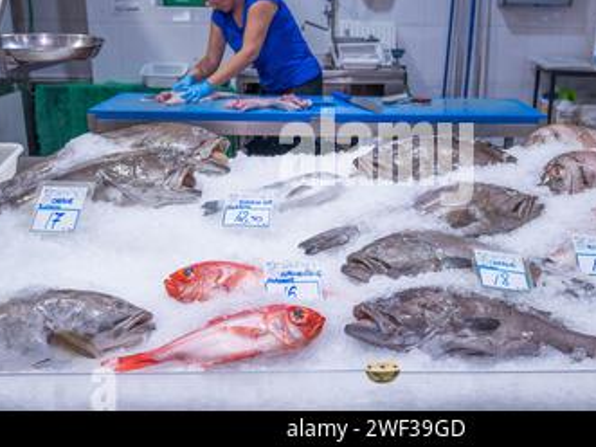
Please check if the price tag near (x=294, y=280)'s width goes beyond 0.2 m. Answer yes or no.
no

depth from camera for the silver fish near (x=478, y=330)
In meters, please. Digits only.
1.85

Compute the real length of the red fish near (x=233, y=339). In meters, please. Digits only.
0.43

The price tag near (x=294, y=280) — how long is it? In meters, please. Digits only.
0.11

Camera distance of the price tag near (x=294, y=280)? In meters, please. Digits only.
1.98

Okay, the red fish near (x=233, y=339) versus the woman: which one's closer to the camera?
red fish

